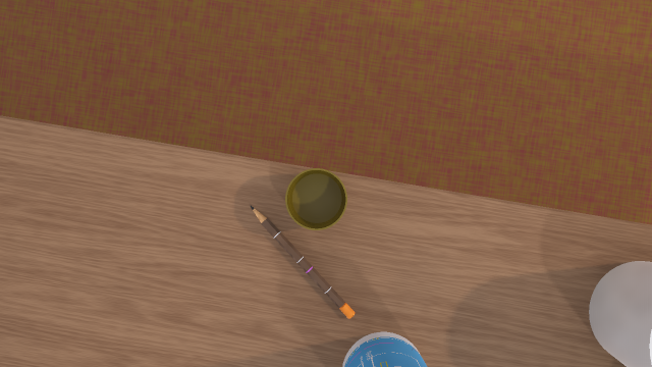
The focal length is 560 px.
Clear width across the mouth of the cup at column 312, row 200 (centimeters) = 4.4 cm
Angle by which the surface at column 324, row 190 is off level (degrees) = 0°
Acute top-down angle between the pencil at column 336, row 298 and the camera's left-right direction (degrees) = 47°
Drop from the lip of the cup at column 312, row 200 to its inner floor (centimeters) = 3.0 cm
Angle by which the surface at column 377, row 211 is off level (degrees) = 0°
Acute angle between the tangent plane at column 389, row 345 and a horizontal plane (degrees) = 90°
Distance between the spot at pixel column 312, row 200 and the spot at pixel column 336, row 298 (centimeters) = 8.0 cm
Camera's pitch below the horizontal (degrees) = 90°
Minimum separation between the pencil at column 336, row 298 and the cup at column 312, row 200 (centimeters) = 1.9 cm
